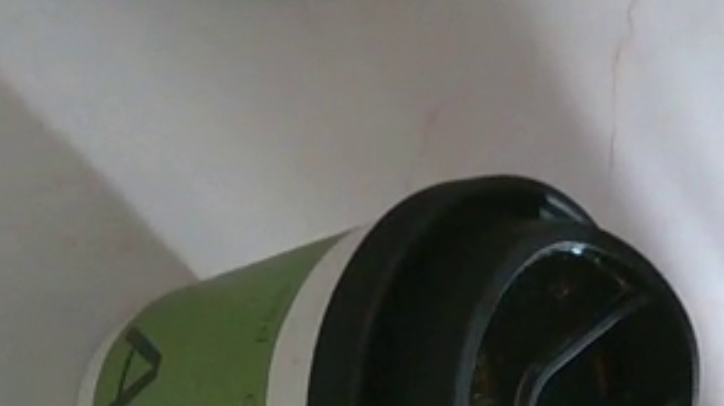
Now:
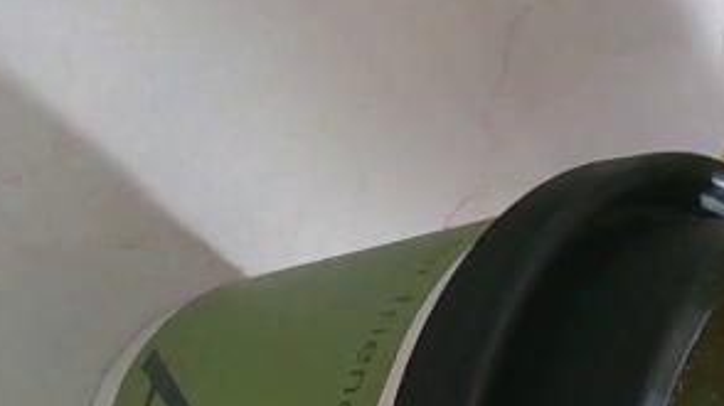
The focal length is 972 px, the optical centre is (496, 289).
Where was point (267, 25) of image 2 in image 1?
[239, 99]
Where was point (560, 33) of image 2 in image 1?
[470, 125]
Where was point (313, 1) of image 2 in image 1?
[275, 85]
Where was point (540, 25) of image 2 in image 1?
[454, 118]
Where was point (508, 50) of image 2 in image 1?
[427, 135]
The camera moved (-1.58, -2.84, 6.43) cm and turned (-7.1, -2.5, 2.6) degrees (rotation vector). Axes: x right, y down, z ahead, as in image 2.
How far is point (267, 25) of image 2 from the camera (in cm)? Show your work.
In image 1: (239, 99)
Lens distortion: small
Corrected for the turn = (239, 99) rotated by (7.1, 2.5, -2.6) degrees = (265, -16)
Parallax in y = -16 - 25 = -41 px
Pixels from centre = -16 - 289 = -305 px
Depth = (focal length * move down - pixels from centre * move ahead) / parallax = (972 * (-2.84) - (-305) * 6.43) / (-41) = (-2760.48 - (-1961.15)) / (-41) = -799.33 / (-41) = 19.5 cm
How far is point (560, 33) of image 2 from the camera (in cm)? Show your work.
In image 1: (470, 125)
Lens distortion: small
Corrected for the turn = (470, 125) rotated by (7.1, 2.5, -2.6) degrees = (502, -2)
Parallax in x = 502 - 560 = -58 px
Pixels from centre = 502 - 496 = 6 px
Depth = (focal length * move right - pixels from centre * move ahead) / parallax = (972 * (-1.58) - 6 * 6.43) / (-58) = (-1535.76 - 38.58) / (-58) = -1574.34 / (-58) = 27.1 cm
